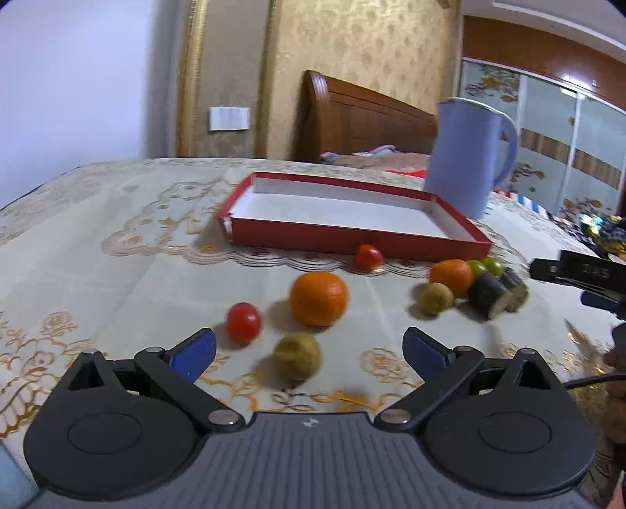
At what distance from the camera does the spot at (108, 185) appear?
467 millimetres
Let me know how far beyond the spot at (80, 339) the empty red tray at (352, 235) sits along the viewing direction.
145 millimetres
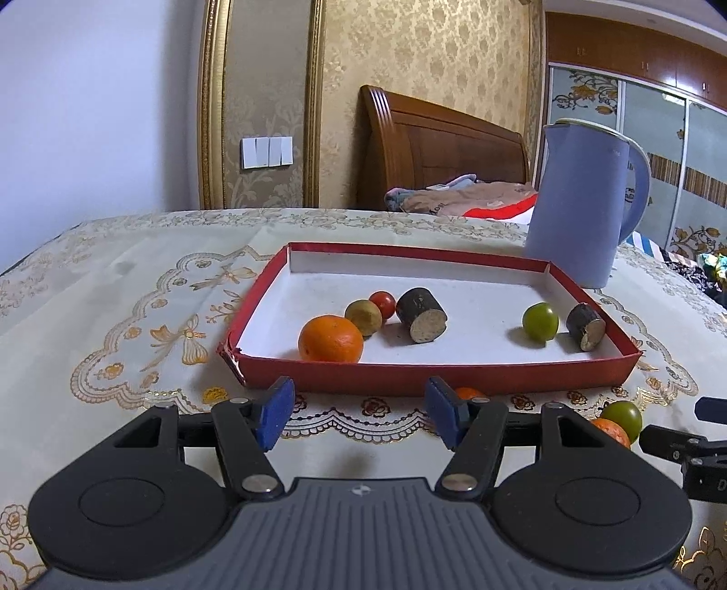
At what distance from the camera does the small red fruit at (383, 303) appear?
286 millimetres
Let me know how far beyond the spot at (137, 458) the tall blue kettle at (586, 204) sits along the viewing direction.
318 millimetres
